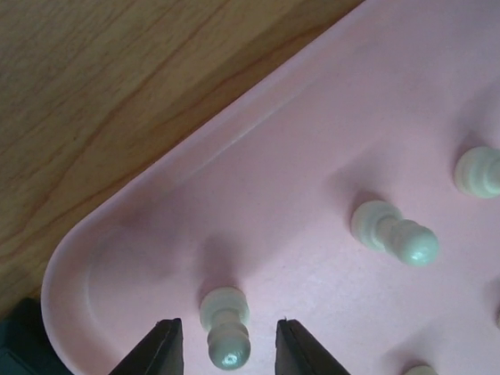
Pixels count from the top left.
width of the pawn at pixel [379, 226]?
1.1 centimetres
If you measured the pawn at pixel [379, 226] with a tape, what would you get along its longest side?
2.8 centimetres
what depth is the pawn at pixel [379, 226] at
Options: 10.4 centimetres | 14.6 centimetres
10.4 centimetres
